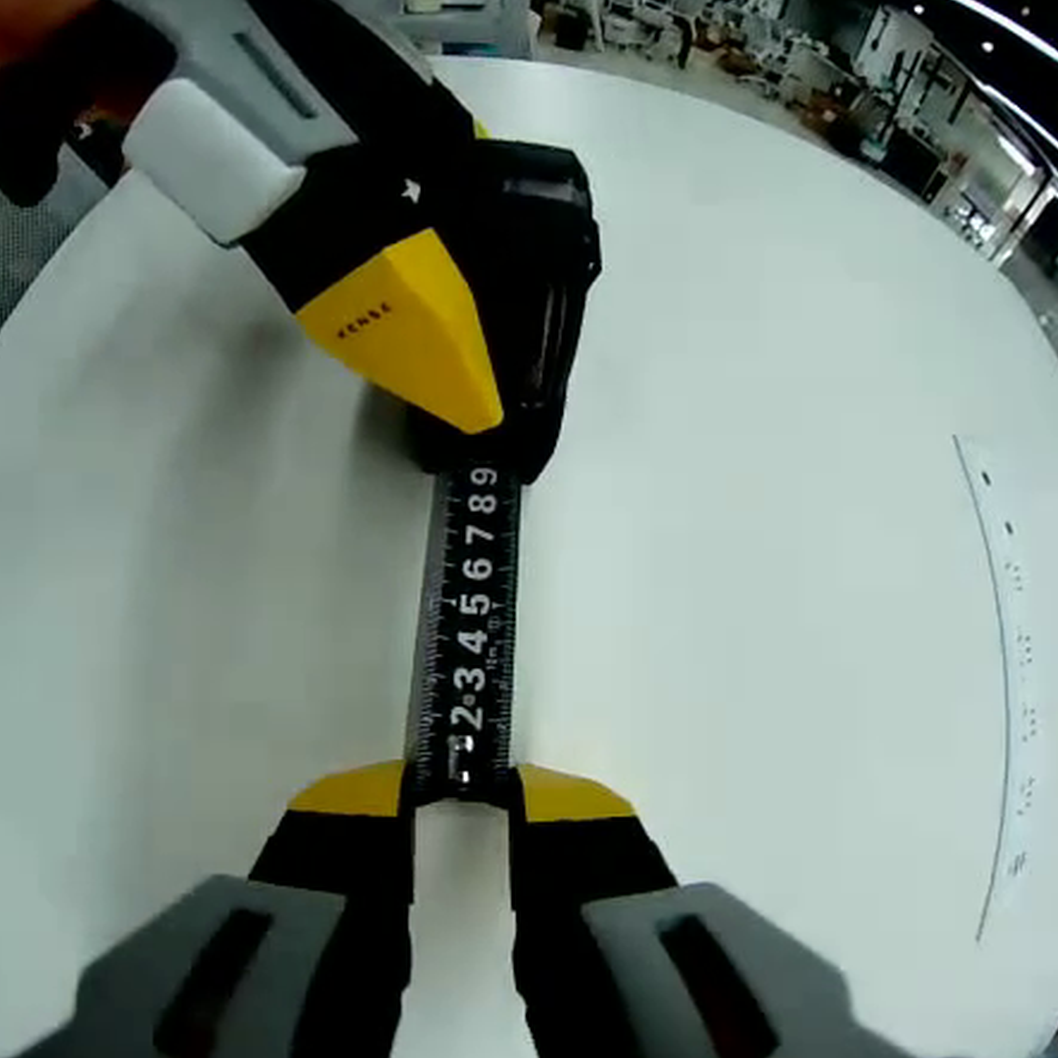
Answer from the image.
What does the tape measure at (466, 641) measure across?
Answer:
24 millimetres.
